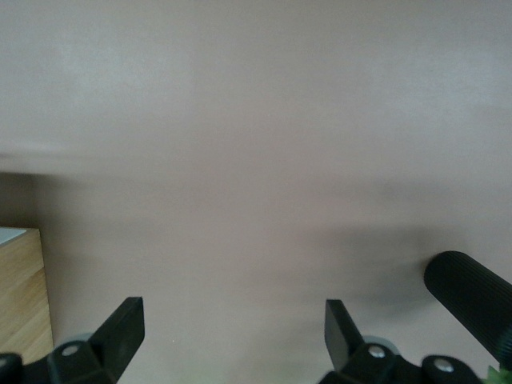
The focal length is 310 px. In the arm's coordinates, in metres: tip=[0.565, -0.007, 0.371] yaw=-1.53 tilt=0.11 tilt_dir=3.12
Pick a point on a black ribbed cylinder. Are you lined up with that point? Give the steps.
Black ribbed cylinder: pixel (477, 296)
Spot straight below the gripper: (250, 180)
Gap right in the image ≈ 0.328 m
Gap up in the image ≈ -0.157 m
Image right, in the arm's axes = (cos(yaw), sin(yaw)) = (cos(-1.53), sin(-1.53)) = (0.041, -0.999)
Image up, in the arm's axes = (-sin(yaw), cos(yaw)) = (0.999, 0.041)
Move = gap right * image right + gap up * image up = 0.328 * (0.041, -0.999) + (-0.157) * (0.999, 0.041) = (-0.143, -0.334) m
New position = tip + move = (0.565, -0.007) + (-0.143, -0.334) = (0.422, -0.341) m
Distance to move = sqrt((-0.143)^2 + (-0.334)^2) = 0.363 m
Lined up (within 0.02 m)? 0.363 >= 0.02, so no
